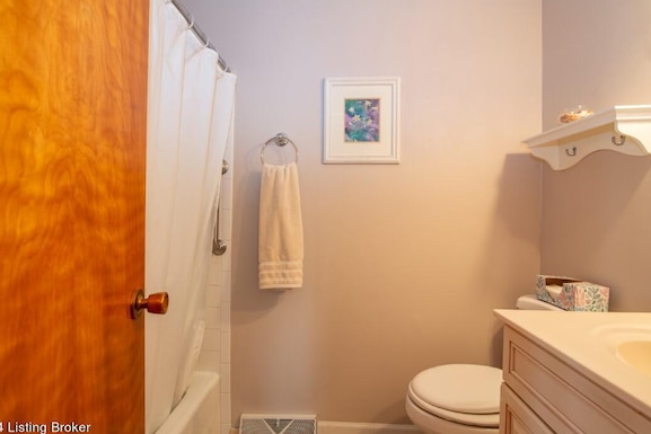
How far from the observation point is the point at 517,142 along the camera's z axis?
1.48 metres

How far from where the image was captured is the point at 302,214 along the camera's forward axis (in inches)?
60.1

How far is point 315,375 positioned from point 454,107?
153 cm

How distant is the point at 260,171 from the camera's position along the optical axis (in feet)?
5.01

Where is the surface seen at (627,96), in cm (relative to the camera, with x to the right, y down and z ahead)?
(104, -42, 102)

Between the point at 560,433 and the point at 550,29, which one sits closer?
the point at 560,433

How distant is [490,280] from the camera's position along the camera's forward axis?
150 cm

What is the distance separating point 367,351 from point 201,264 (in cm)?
92

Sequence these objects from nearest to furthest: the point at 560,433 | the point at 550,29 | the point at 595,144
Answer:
the point at 560,433 < the point at 595,144 < the point at 550,29

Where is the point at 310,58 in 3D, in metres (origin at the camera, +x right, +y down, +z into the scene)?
(-0.07, -0.82, 1.49)

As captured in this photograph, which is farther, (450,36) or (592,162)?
(450,36)

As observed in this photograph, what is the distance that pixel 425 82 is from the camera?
58.3 inches

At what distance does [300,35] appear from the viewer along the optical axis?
1484mm

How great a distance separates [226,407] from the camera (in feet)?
4.98

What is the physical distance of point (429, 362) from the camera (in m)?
1.52

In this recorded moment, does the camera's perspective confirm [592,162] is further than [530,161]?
No

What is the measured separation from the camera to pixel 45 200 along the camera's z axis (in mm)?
392

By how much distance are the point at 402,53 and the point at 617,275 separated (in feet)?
4.23

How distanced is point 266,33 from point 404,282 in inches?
57.4

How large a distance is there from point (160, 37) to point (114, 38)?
1.48 feet

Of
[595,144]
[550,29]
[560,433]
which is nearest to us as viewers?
[560,433]

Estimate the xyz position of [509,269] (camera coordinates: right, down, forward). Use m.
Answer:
(0.92, 0.26, 1.50)

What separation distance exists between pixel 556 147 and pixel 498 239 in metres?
0.49
